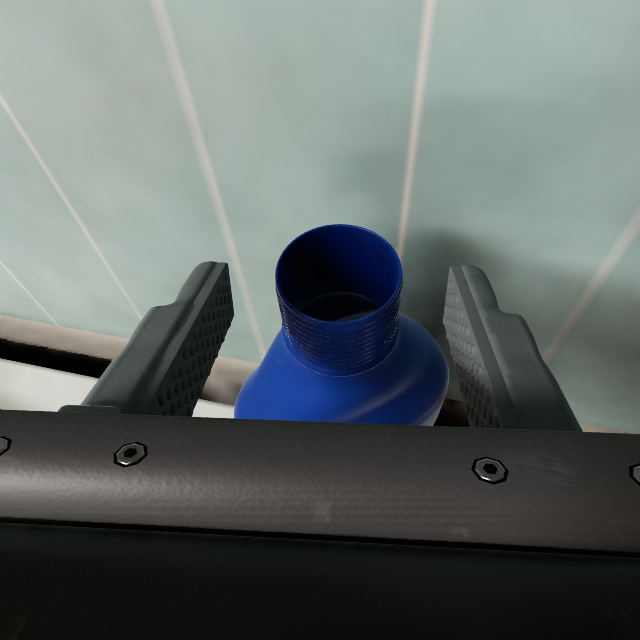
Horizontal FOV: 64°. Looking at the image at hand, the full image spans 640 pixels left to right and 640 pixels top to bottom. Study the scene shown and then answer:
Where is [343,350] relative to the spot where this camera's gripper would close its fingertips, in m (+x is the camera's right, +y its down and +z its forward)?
(0.003, 0.020, 0.010)

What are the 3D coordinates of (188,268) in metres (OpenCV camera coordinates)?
(-0.087, -0.034, 0.334)

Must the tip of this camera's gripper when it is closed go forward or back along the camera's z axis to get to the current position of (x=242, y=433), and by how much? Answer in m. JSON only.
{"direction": "back", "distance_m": 0.087}

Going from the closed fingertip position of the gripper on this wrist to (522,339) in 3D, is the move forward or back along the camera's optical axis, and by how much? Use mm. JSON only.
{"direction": "back", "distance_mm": 45}

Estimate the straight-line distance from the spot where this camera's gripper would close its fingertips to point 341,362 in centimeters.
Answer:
3.1

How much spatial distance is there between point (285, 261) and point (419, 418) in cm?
10.7

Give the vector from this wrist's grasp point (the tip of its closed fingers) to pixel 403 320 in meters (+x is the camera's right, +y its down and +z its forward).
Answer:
(0.032, 0.009, 0.063)

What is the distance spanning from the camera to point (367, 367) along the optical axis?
0.188m

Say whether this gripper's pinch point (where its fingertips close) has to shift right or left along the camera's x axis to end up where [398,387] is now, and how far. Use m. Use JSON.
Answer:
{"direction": "right", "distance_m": 0.027}

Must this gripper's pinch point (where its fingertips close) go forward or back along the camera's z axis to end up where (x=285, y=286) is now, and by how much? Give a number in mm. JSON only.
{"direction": "forward", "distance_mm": 25}

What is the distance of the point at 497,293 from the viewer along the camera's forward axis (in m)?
0.283

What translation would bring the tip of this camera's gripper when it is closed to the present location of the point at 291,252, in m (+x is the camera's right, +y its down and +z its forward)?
(-0.016, -0.015, 0.019)

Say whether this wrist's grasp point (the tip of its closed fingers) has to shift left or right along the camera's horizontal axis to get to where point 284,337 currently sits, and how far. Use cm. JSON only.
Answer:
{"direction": "left", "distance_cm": 1.9}

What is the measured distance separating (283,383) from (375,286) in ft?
0.179

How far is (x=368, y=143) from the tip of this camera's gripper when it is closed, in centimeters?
8.9

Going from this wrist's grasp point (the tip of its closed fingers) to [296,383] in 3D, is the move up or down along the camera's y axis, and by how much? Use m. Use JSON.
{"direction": "down", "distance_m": 0.035}

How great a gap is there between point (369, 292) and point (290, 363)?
4.4 cm

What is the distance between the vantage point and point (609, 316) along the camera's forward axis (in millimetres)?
277

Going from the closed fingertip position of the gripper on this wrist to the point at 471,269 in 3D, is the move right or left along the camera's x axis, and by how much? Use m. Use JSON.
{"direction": "right", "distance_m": 0.040}

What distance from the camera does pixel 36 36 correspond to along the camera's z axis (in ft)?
0.700
